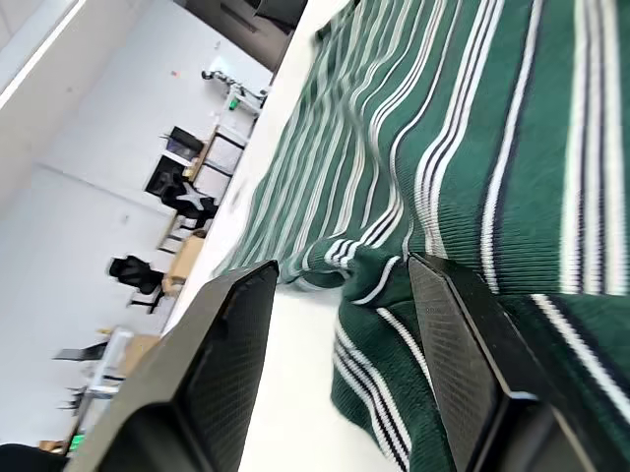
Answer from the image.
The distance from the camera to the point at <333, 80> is 313 mm.
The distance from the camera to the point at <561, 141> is 83 mm.
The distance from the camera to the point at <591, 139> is 79 mm.
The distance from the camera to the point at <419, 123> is 135 mm.
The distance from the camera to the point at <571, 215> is 75 mm.
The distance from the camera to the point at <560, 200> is 78 mm.
